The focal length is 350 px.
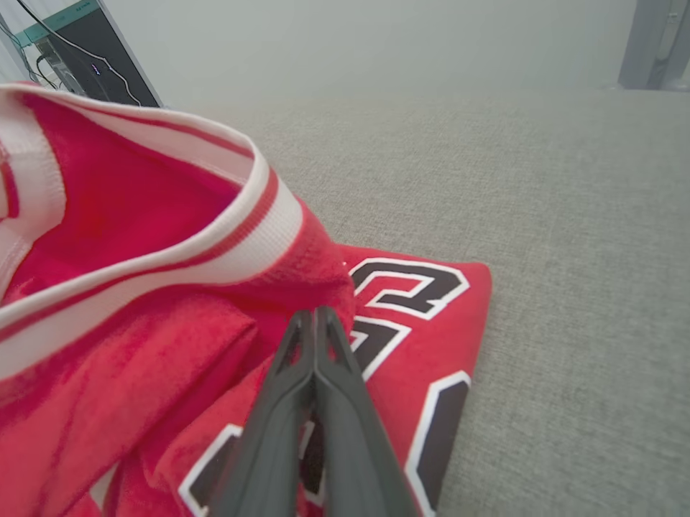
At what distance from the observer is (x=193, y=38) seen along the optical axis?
0.729 m

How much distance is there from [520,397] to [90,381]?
0.125m

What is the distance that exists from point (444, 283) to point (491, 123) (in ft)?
0.517

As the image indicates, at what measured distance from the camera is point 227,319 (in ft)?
0.301

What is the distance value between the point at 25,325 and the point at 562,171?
219 mm

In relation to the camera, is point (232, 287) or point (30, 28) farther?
point (30, 28)

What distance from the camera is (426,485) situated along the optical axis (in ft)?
0.285

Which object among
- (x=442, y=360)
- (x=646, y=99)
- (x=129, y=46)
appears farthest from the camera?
(x=129, y=46)

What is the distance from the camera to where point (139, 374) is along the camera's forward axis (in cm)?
8.3

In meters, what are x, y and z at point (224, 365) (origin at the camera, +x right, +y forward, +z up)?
(-0.033, 0.091, -0.029)

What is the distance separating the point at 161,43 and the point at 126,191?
0.873m

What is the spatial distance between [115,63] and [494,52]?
1404mm

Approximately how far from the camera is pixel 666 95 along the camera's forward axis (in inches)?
8.60

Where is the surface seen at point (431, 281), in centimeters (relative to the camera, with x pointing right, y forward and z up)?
(2.9, 12.2, -0.8)

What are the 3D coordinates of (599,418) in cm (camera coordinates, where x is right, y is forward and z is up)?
(7.3, 10.4, -4.6)

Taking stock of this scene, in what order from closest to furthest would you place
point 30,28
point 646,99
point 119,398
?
point 119,398, point 646,99, point 30,28

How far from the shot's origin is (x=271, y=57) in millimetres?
682

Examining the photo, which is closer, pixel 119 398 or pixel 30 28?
pixel 119 398

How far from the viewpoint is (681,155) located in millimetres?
176

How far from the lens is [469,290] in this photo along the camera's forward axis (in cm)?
12.1

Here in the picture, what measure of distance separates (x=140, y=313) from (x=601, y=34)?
1.924 feet

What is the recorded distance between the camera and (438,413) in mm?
97
